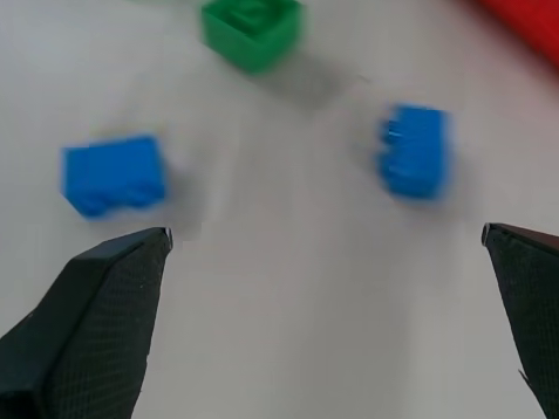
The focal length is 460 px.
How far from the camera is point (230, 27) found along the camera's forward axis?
186 mm

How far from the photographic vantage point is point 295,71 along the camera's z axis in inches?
8.45

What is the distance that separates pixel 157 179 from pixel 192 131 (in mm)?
44

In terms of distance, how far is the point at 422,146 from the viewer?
0.170 meters

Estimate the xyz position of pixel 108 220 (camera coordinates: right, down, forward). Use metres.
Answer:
(-0.064, 0.004, 0.178)

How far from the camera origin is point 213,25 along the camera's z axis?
0.626 ft

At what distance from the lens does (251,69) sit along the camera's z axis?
0.652 feet

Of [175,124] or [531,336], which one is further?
[175,124]

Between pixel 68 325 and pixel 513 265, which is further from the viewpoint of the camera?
pixel 513 265

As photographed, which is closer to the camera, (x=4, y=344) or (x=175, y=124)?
(x=4, y=344)

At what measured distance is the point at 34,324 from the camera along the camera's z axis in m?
0.064

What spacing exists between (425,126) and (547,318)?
0.364 feet

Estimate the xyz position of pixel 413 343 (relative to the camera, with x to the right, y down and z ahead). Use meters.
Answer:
(0.045, 0.045, 0.152)

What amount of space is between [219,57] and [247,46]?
0.037m

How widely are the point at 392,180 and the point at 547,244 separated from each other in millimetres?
93

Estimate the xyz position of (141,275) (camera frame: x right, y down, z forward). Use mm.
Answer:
(-25, 12, 88)

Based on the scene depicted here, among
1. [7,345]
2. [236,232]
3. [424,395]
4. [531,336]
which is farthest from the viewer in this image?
[236,232]

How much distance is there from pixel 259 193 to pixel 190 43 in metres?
0.093

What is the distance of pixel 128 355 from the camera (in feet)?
0.261

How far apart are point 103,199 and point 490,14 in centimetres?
20.6

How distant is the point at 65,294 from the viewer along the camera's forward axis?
0.227 ft

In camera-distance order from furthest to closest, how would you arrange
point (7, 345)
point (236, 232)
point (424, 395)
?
point (236, 232) > point (424, 395) > point (7, 345)

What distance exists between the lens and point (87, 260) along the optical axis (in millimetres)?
77
